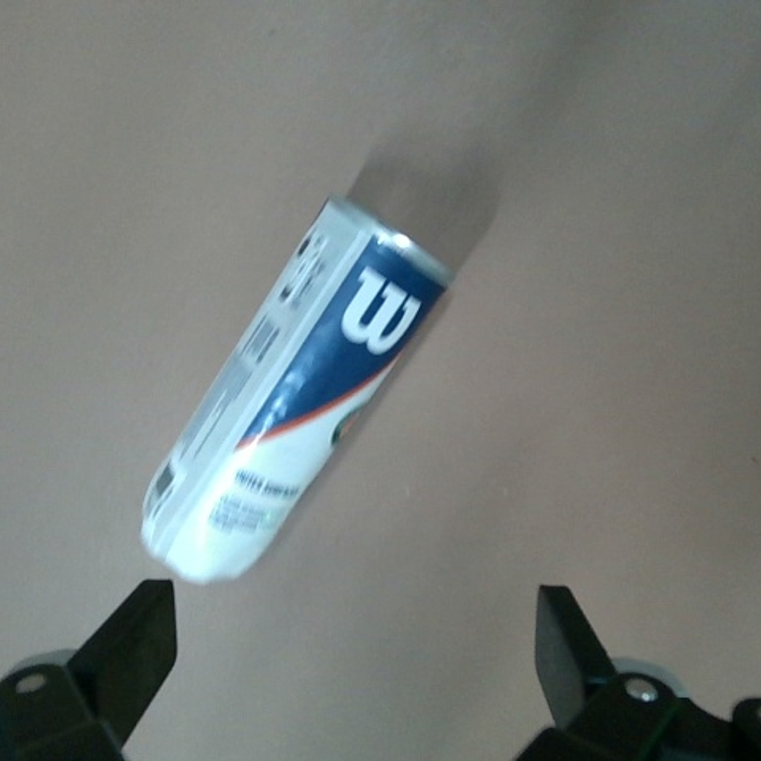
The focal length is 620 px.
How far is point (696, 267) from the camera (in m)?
0.339
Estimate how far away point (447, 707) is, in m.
0.418
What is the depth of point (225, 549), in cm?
32.0
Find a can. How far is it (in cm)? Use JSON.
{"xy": [355, 289], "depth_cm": 27.9}
